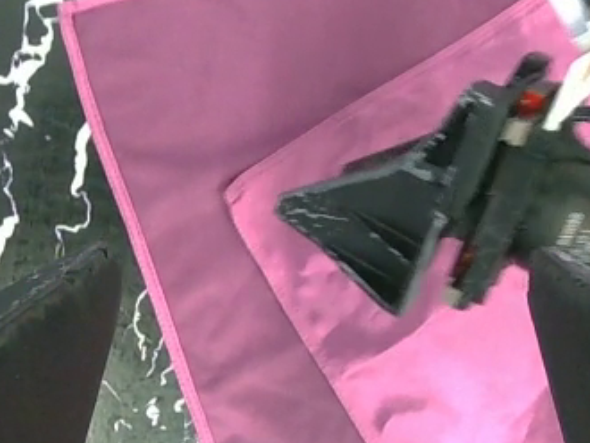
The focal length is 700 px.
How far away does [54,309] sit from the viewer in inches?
4.55

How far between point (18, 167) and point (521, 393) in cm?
32.4

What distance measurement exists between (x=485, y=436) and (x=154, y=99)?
0.281 metres

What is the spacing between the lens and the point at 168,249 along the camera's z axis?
1.316 ft

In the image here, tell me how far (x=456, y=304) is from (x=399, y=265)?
29mm

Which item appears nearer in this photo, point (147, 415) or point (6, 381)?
point (6, 381)

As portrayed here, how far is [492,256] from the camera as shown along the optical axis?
271 millimetres

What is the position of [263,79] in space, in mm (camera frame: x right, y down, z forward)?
(-19, -87, 423)

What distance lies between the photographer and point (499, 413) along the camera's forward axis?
424mm

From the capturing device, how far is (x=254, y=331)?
0.404 m

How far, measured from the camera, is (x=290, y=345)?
40.7cm

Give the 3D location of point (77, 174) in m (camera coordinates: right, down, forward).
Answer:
(-0.121, -0.027, 0.397)

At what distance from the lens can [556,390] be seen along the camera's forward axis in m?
0.133

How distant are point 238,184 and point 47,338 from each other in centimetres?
30.1

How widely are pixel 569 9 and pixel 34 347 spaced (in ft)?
0.695

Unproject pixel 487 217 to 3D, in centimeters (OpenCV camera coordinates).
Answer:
(7.4, -0.2, 26.7)

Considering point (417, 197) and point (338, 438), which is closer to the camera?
point (417, 197)

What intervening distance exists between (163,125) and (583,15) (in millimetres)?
249

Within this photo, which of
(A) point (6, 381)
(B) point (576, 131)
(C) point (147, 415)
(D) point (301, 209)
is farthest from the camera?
(C) point (147, 415)

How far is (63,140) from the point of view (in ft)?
1.305

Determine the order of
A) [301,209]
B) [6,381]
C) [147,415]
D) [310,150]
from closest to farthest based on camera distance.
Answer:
[6,381] → [301,209] → [147,415] → [310,150]

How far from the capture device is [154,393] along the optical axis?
392 millimetres
